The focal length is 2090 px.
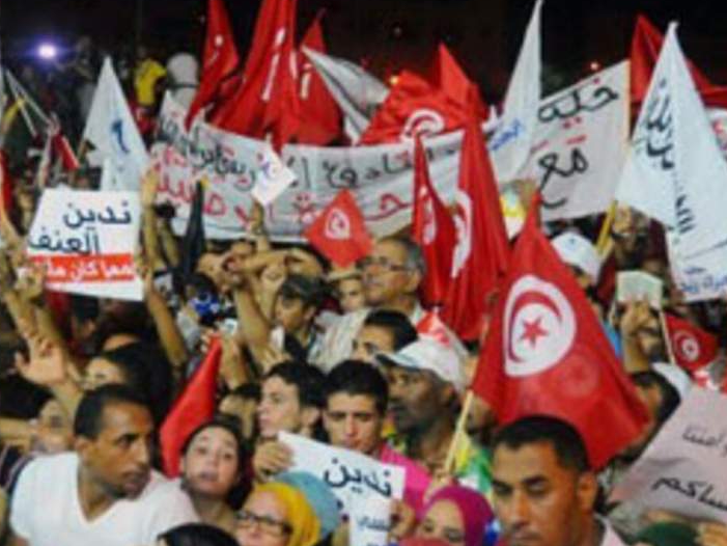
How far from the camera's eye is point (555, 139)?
9524 millimetres

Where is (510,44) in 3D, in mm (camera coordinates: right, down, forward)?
(2359, -3663, 33426)

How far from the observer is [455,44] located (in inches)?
1339

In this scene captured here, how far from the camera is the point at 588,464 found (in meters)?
4.61

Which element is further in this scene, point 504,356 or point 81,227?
point 81,227

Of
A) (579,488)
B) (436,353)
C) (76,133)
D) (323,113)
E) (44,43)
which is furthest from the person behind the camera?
(44,43)

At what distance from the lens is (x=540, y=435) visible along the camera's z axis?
4.61 meters

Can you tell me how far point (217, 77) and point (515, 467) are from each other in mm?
7382

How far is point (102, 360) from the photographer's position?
643 cm

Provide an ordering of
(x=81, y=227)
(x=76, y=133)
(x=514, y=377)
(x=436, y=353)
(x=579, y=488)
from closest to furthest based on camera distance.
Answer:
1. (x=579, y=488)
2. (x=514, y=377)
3. (x=436, y=353)
4. (x=81, y=227)
5. (x=76, y=133)

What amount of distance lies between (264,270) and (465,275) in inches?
40.8

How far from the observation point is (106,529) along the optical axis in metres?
5.31

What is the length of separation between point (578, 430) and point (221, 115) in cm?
621

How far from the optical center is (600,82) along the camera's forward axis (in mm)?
9447

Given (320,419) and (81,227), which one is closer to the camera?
(320,419)

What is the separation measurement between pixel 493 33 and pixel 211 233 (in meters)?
23.6

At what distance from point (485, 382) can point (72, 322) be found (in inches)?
123

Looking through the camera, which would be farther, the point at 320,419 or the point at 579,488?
the point at 320,419

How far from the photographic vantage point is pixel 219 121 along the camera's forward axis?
1114 centimetres

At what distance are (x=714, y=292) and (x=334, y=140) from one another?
12.5 feet

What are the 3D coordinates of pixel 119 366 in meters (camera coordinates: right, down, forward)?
(-0.75, 0.29, 6.44)

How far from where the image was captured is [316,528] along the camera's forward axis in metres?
5.35

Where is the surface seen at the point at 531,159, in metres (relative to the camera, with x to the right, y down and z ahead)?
(0.76, -0.52, 9.49)
